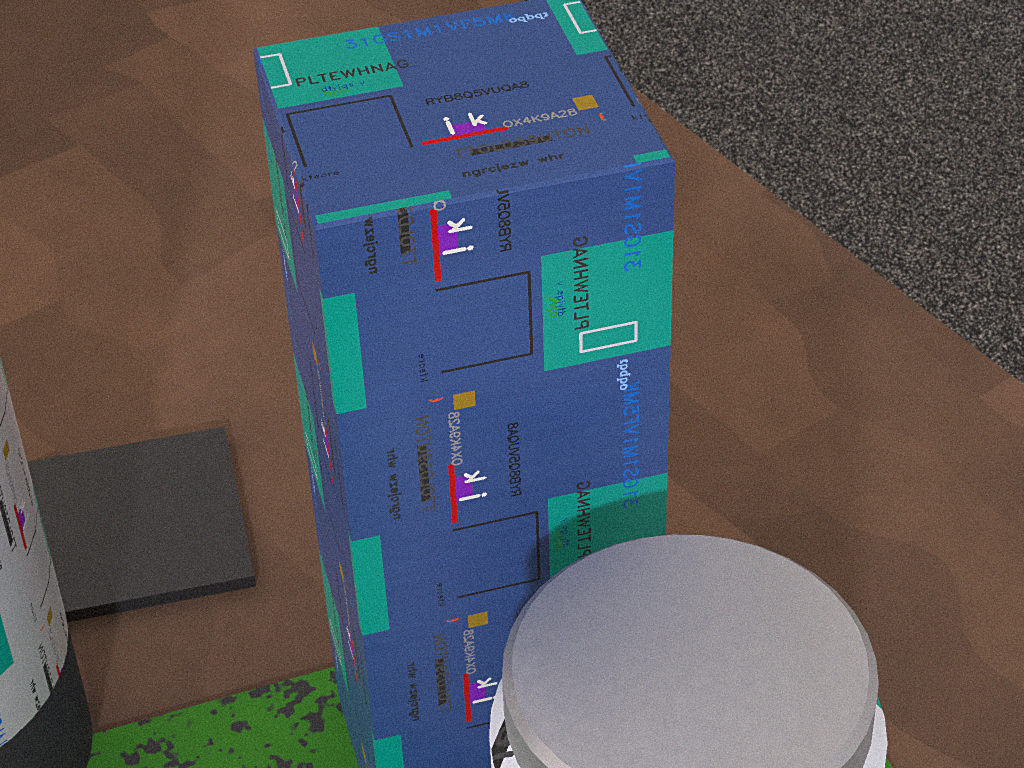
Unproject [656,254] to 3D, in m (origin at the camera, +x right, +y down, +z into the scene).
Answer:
(0.029, -0.026, 0.428)

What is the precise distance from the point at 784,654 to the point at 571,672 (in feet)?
0.14

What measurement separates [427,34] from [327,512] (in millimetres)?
120

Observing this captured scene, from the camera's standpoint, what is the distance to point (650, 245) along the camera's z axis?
0.43 m

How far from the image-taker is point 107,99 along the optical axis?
2.694 ft

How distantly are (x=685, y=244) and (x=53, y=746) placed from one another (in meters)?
0.30

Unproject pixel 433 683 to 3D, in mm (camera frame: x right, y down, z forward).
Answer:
(-18, 70, 494)

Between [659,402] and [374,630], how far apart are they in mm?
84

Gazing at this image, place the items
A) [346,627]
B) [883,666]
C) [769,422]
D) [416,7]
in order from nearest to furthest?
[346,627] → [883,666] → [769,422] → [416,7]

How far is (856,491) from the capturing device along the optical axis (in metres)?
0.65

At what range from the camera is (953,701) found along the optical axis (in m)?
0.58

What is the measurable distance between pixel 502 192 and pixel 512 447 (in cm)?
6.7

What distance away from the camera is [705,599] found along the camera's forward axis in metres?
0.43

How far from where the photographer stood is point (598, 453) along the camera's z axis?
18.11 inches

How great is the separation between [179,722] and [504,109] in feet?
0.77

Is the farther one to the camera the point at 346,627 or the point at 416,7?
the point at 416,7

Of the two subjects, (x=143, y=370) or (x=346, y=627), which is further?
(x=143, y=370)

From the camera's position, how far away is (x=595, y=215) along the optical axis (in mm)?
417

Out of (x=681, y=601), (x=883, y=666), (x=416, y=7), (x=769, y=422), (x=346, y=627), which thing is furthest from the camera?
(x=416, y=7)

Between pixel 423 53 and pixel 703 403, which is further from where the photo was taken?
pixel 703 403

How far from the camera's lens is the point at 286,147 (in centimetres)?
42.2

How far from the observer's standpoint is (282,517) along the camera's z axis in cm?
64.6

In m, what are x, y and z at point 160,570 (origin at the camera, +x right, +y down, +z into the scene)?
(-0.104, 0.055, 0.624)
